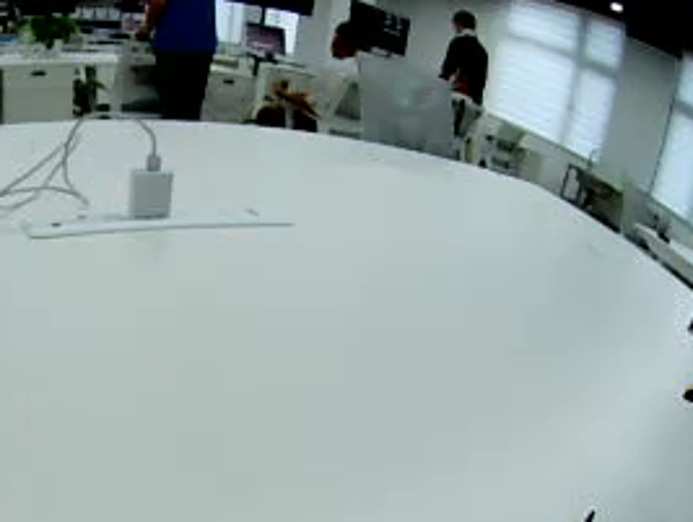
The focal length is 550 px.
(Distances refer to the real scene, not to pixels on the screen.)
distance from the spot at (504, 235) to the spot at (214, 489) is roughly 0.789 m
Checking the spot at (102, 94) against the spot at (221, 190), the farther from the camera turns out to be the spot at (102, 94).
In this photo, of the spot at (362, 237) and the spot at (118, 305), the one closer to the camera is the spot at (118, 305).
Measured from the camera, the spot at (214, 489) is 0.248 m away.
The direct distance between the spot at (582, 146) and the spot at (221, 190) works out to 5.340 m.
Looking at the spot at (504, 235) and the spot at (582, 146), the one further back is the spot at (582, 146).
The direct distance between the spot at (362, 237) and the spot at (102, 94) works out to 3.009 m.
